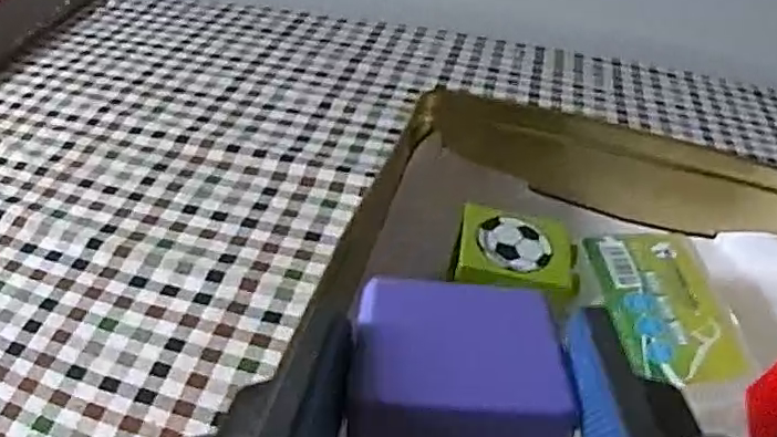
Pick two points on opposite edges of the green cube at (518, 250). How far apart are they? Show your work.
Real size ≈ 3.9 cm
Edges: (459, 241), (573, 259)
Size in the image = sqrt((573 - 459)^2 + (259 - 241)^2) = 115 px
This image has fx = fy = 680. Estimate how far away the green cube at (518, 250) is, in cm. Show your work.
Distance = focal length * real size / size in the image = 680 * 3.9 / 115 = 23.1 cm
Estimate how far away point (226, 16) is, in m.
0.447
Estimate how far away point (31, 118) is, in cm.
31.1
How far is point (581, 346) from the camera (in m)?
0.108
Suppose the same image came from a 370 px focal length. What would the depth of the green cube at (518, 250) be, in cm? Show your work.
Distance = focal length * real size / size in the image = 370 * 3.9 / 115 = 12.5 cm
